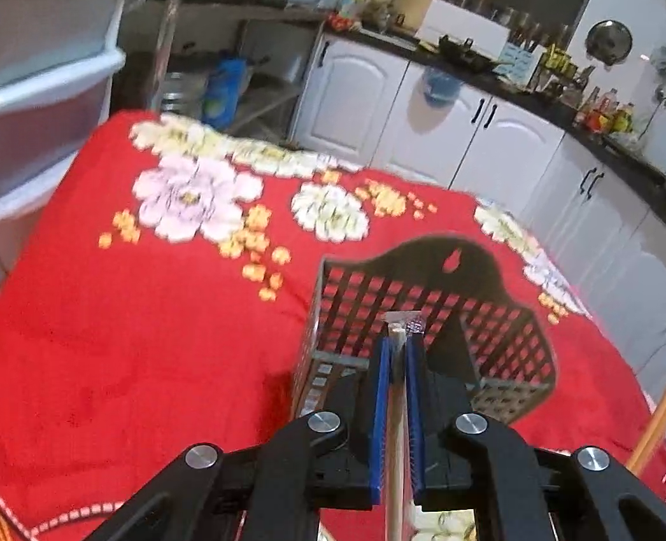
1. Compare the depth of the spot at (222, 95) and the spot at (195, 100). Which is farther?
the spot at (222, 95)
2. how far is it the spot at (222, 95) to the spot at (608, 302)
131.7 cm
3. What is the depth value of the spot at (524, 41)?
179.8 cm
4. The spot at (545, 161) and the spot at (608, 302): which is further from the camera?
the spot at (545, 161)
5. How far does the camera sit from the spot at (207, 335)?
33.0 cm
